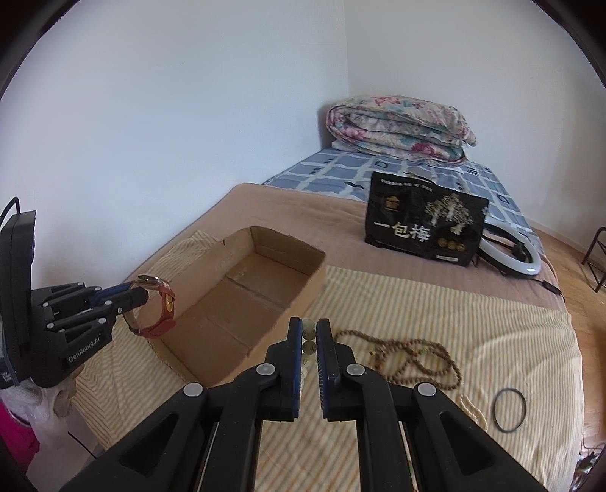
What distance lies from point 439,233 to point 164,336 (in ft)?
1.66

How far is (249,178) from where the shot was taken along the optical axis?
2.409 feet

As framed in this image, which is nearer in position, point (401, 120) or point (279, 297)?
point (279, 297)

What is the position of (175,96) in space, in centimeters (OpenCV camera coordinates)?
(-30.3, -39.1, 37.9)

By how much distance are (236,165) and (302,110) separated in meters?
0.47

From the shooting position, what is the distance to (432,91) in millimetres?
997

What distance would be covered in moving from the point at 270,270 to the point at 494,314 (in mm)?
407

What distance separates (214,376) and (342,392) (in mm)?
254

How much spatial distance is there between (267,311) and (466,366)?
304 millimetres

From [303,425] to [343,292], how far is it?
0.21m

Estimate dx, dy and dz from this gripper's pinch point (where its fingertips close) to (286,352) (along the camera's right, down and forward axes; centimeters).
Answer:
(-0.8, -0.3, -4.6)

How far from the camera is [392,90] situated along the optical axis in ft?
3.66

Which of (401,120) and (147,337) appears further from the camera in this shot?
(401,120)

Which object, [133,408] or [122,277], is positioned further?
[122,277]

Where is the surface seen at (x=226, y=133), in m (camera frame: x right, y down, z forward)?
(-0.226, -0.375, 0.575)

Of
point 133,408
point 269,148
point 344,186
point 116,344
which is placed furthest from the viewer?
point 269,148

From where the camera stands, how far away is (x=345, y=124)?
99.4 centimetres

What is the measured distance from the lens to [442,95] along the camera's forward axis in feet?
3.22

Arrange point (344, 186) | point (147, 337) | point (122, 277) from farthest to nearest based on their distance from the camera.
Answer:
point (344, 186)
point (122, 277)
point (147, 337)

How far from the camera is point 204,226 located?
0.54 m

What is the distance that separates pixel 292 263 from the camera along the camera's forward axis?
40.0 cm

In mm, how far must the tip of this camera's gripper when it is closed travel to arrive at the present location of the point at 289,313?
153

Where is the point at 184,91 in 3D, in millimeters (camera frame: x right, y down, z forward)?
(-290, -415, 394)

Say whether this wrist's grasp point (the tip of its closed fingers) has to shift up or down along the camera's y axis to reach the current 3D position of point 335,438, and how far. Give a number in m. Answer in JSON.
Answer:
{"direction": "down", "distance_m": 0.156}

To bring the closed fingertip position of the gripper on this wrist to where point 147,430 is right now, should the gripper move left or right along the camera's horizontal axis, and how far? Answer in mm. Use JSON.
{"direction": "left", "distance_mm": 43}

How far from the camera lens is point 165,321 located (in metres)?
0.17

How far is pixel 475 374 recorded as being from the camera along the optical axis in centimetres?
22.9
